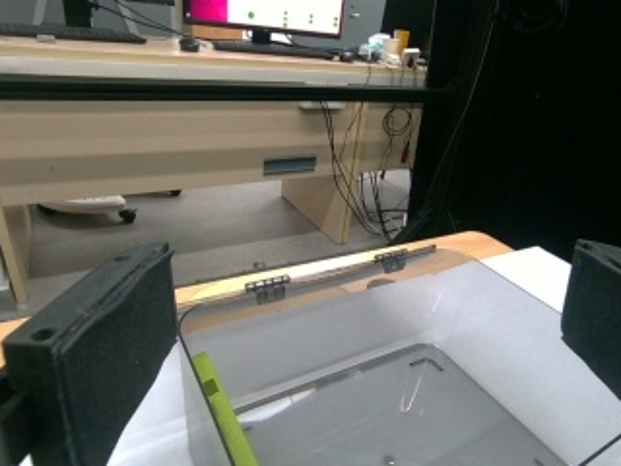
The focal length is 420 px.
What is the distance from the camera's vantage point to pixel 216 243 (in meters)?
1.771

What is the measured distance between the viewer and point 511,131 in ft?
4.663

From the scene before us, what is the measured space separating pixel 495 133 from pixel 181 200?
146.6 cm

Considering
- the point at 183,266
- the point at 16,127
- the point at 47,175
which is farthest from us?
the point at 183,266

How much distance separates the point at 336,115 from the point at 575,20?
2.551 feet

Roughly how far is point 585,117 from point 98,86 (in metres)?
1.301

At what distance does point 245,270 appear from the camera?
161.4 centimetres

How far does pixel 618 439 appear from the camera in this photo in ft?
0.715

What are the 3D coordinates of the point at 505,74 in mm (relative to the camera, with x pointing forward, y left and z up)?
(1320, -623, 505)

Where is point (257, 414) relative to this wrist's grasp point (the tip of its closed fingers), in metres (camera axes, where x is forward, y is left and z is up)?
(0.187, 0.051, -0.122)

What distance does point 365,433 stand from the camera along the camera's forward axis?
293mm

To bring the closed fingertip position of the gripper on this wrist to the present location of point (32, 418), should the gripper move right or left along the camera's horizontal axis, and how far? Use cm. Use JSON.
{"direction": "left", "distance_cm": 5.1}

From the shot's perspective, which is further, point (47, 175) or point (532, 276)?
point (47, 175)

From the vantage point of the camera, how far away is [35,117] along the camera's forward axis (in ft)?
3.721

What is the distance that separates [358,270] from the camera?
30.8cm

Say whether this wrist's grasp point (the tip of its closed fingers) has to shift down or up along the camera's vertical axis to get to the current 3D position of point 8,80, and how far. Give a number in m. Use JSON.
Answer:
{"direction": "up", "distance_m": 0.301}

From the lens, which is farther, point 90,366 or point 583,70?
point 583,70

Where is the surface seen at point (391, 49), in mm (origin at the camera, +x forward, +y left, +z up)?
(1783, -344, 783)

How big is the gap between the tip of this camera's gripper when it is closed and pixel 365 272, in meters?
0.203

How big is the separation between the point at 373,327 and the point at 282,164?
49.56 inches

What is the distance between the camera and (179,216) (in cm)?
197.1

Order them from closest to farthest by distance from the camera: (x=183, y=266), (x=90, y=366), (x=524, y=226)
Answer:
(x=90, y=366) → (x=524, y=226) → (x=183, y=266)

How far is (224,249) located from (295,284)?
1492mm

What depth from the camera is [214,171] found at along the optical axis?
1.457m

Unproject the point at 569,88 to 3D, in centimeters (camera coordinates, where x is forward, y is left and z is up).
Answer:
(124.3, -78.4, 43.8)

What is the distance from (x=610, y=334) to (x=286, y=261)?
1.623m

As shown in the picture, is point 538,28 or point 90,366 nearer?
point 90,366
